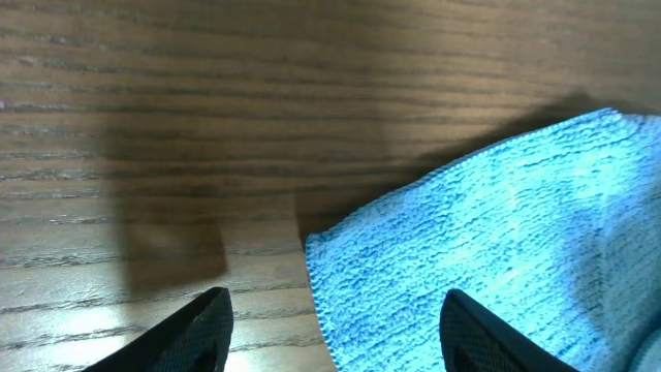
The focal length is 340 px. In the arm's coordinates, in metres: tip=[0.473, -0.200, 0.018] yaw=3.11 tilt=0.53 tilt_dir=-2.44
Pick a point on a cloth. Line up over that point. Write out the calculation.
Cloth: at (524, 226)
Spot straight below the gripper: (305, 278)
Error right in the picture: about 0.101 m
Error up in the picture: about 0.010 m
Picture right, in the arm's axes = (cos(yaw), sin(yaw)) = (cos(3.11), sin(3.11)) = (-1.000, 0.032)
Picture up, in the arm's axes = (-sin(yaw), cos(yaw)) = (-0.032, -1.000)
Move = error right * picture right + error up * picture up = 0.101 * (-1.000, 0.032) + 0.010 * (-0.032, -1.000) = (-0.101, -0.007) m
Goal = tip + move = (0.473, -0.200) + (-0.101, -0.007) = (0.372, -0.207) m
Distance to move = sqrt((-0.101)^2 + (-0.007)^2) = 0.101 m
Lined up to begin with (within 0.02 m)? 0.101 >= 0.02, so no
